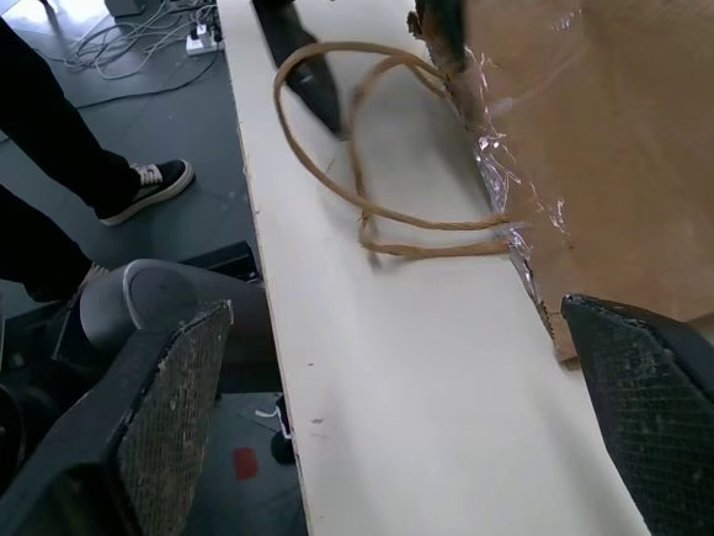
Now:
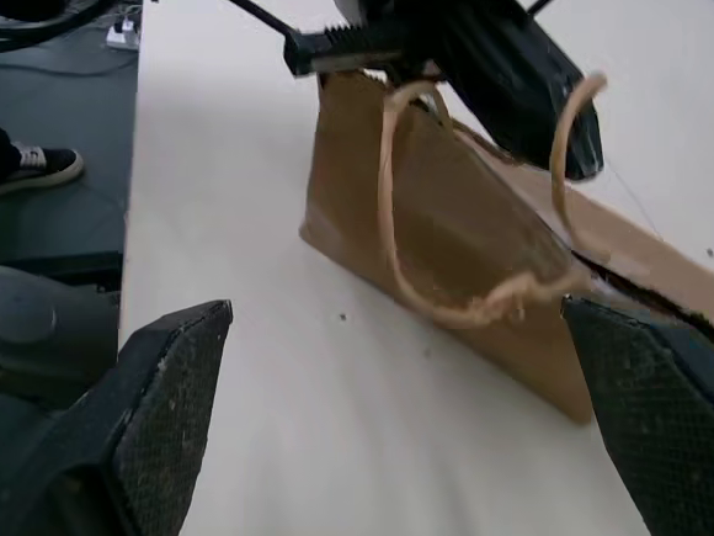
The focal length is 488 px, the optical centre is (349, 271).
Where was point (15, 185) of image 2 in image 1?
[141, 204]
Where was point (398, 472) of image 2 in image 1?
hidden
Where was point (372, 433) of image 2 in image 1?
hidden
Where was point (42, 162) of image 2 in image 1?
[158, 177]
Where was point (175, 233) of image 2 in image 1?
[302, 170]
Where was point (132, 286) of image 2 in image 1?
[270, 234]
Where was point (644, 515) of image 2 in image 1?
on the gripper
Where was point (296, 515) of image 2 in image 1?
[527, 461]
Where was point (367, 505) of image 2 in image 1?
hidden
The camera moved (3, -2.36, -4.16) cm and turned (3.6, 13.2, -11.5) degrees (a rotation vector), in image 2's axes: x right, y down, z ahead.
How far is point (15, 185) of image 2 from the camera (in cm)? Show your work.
Match in image 1: (141, 204)
Lens distortion: small
With the camera's turn undone = (141, 204) rotated by (-3.6, -13.2, 11.5) degrees = (13, 171)
Parallax in y = 171 - 185 = -14 px
Pixels from centre = 171 - 271 = -100 px
Depth = (focal length * move down - pixels from centre * move ahead) / parallax = (488 * (-2.36) - (-100) * (-4.16)) / (-14) = (-1151.68 - 416) / (-14) = -1567.68 / (-14) = 112.0 cm
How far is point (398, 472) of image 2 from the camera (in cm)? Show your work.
Match in image 1: hidden, so can't triangulate
Estimated depth ≈ 22.9 cm
